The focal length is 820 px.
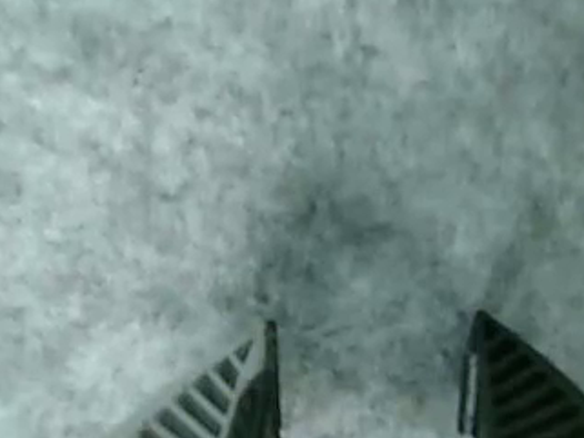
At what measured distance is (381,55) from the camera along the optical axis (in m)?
0.108

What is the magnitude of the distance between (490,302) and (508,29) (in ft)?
0.123

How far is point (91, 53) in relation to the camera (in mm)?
109

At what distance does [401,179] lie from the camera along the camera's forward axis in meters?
0.111

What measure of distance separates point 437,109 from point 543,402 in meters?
0.040

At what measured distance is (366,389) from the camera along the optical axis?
0.119 m

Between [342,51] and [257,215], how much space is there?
0.025 metres

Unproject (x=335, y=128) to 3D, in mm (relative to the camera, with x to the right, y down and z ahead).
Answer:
(6, -12, 110)

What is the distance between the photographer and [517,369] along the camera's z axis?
0.104 meters

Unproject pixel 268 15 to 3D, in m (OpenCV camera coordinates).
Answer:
(-0.003, -0.026, 0.107)

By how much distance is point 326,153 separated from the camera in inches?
4.36

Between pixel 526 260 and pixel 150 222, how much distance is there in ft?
0.172

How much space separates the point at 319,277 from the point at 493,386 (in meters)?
0.029

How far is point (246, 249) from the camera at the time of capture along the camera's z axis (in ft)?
0.377

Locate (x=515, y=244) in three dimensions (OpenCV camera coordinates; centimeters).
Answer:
(3.1, 0.4, 11.2)

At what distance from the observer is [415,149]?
0.110 metres

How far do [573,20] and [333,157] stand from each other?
0.118ft

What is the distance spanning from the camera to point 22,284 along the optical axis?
11.9cm
